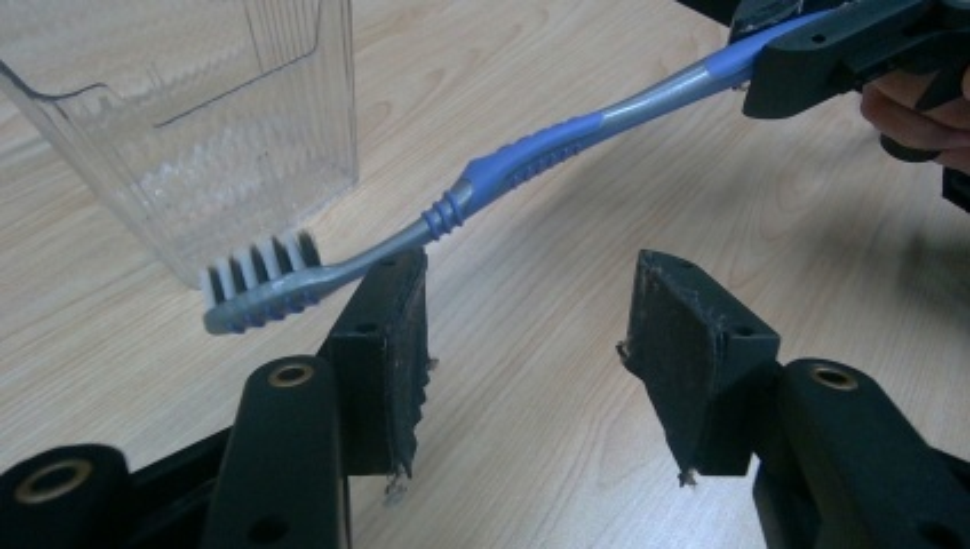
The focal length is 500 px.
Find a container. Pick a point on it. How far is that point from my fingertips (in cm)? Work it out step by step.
Where the fingertips would meet: pixel (527, 307), depth ~ 11.4 cm
Container: pixel (186, 94), depth ~ 24.6 cm
Forward = object depth - fingertip depth = 24.6 - 11.4 = 13.2 cm
Right of the fingertips ~ -15.9 cm
Down from the fingertips ~ -9.7 cm
Total distance = sqrt(forward**2 + right**2 + down**2) = sqrt(13.2**2 + (-15.9)**2 + (-9.7)**2) = 22.8 cm
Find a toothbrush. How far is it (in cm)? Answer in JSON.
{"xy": [271, 280], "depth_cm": 11.3}
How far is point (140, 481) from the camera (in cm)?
6.0
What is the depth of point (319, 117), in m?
0.21
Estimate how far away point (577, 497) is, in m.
0.19
